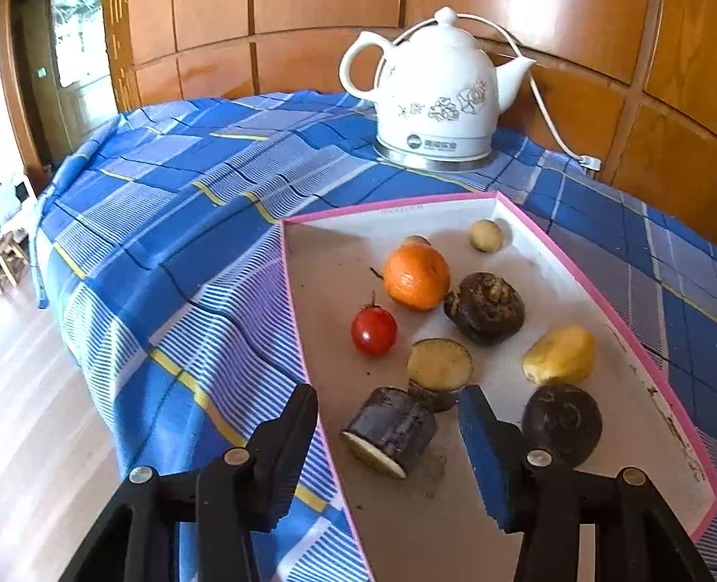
Give me the range from the camera to the spot at pixel (498, 311).
A. 180 mm B. 128 mm C. 91 mm
A.
How distant is the spot at pixel (659, 428) from the spot at pixel (527, 121)?
A. 474 mm B. 950 mm C. 236 mm
A.
how far away is the spot at pixel (395, 109) from the camera in this shot
A. 584 mm B. 338 mm C. 195 mm D. 113 mm
B.
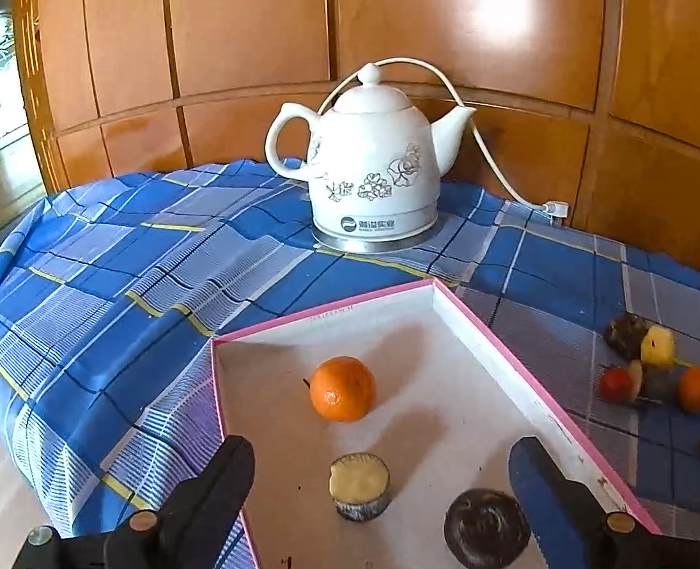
Give me the range from the camera to the spot at pixel (380, 29).
A. 315 mm B. 711 mm C. 473 mm
C.
How distant is the spot at pixel (490, 415) from the spot at pixel (385, 88)?
A. 332 mm B. 184 mm C. 102 mm D. 57 mm
A.
how far away is the spot at pixel (385, 88) from the camera in this shot
A. 379 mm B. 677 mm
A.
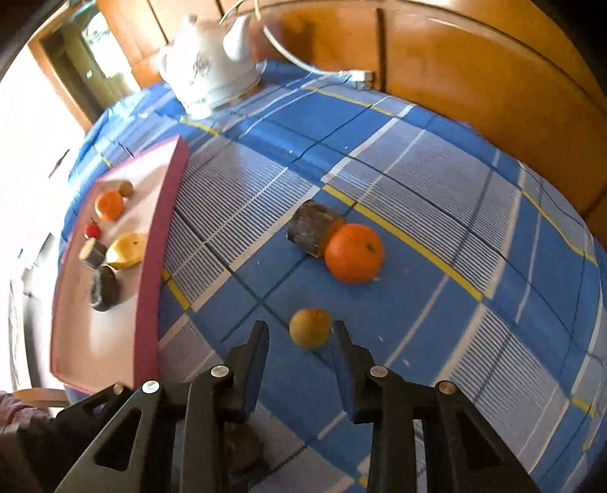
Give me the range from the camera to the spot at pixel (114, 368).
A. 152 mm B. 102 mm C. 69 mm
A.
How distant is the spot at pixel (115, 304) from the spot at pixel (114, 368)?
A. 116 mm B. 37 mm C. 65 mm
C.
how far away is the spot at pixel (400, 303) from the camera in this shot
A. 717 mm B. 327 mm C. 149 mm D. 1574 mm
C.
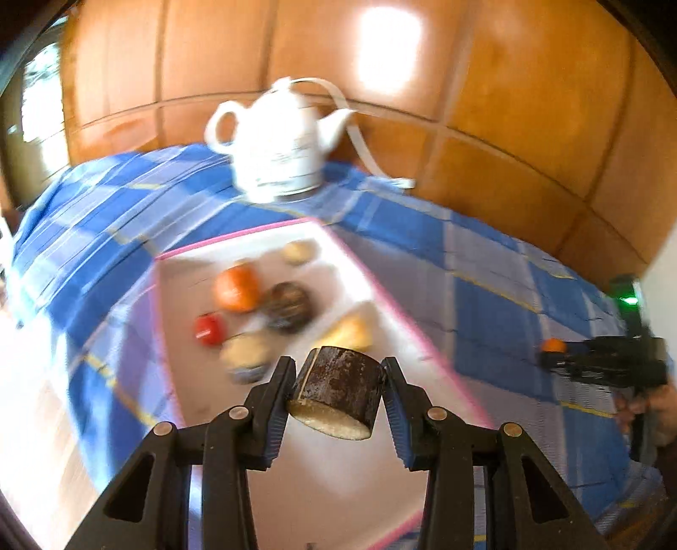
Give me the range from the camera to the spot at pixel (379, 310).
A. 145 mm B. 238 mm C. 88 mm D. 53 mm
B.
How distant is the spot at pixel (213, 235) from the spot at pixel (379, 310)?
A. 45 mm B. 228 mm C. 77 mm D. 132 mm
B.
how far away is the spot at pixel (176, 482) from the camera in this shot
A. 100 mm B. 47 mm C. 22 mm
B.
